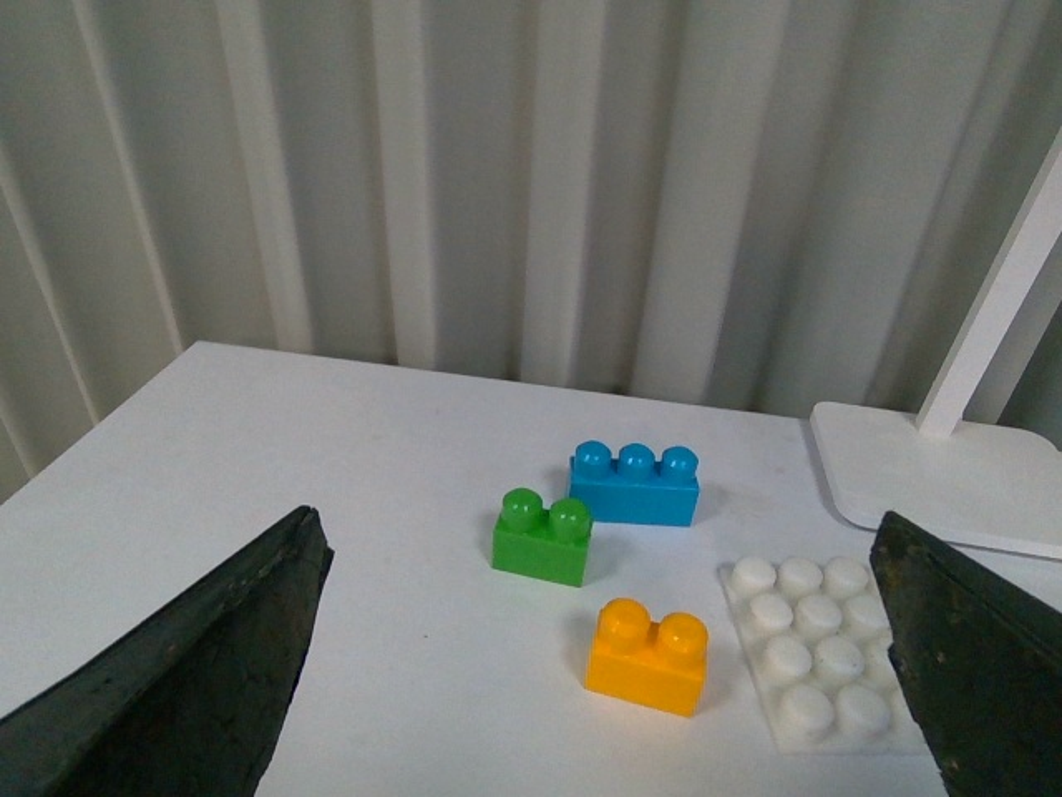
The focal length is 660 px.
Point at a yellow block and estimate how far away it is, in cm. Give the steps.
Position in the image: (647, 656)
Edges: (593, 642), (706, 670)
Span in pixels = sqrt((706 - 593)**2 + (670 - 642)**2) = 116 px
True span ~ 6.3 cm
Depth = focal length * true span / span in pixels = 660 * 6.3 / 116 = 35.8 cm
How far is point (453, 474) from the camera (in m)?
0.550
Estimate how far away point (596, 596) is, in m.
0.447
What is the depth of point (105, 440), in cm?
56.2
